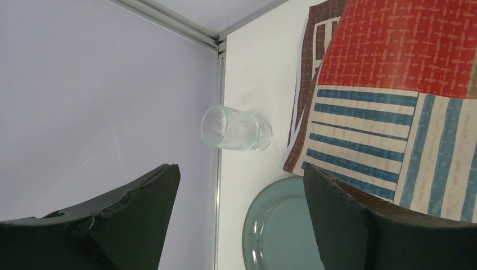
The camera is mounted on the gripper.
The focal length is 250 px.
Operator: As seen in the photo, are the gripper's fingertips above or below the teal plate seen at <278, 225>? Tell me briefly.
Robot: The gripper's fingertips appear above the teal plate seen at <278, 225> in the photo.
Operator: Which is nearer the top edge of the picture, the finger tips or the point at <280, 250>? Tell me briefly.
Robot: The finger tips are closer to the top edge than the point at <280, 250>.
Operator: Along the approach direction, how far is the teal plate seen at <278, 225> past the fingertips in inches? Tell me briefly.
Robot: About 3.1 inches.
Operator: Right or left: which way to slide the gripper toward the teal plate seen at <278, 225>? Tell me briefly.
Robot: Right!
